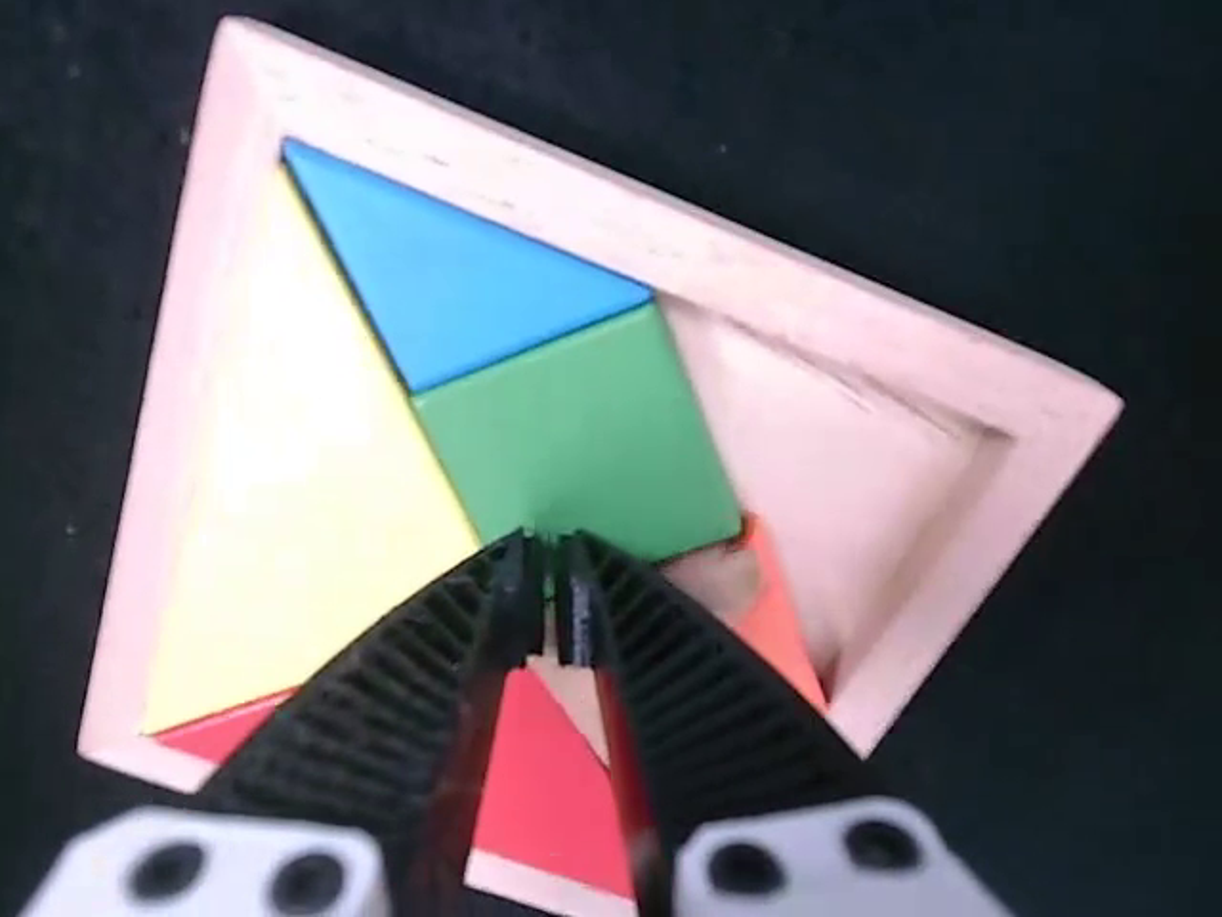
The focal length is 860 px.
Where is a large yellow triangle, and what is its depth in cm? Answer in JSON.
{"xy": [325, 516], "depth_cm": 13.2}
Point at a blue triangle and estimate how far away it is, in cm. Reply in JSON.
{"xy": [461, 295], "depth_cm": 11.6}
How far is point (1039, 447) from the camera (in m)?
0.121
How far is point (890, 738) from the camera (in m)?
0.151
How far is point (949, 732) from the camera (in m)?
0.150
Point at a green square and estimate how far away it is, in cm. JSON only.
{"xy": [575, 434], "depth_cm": 12.3}
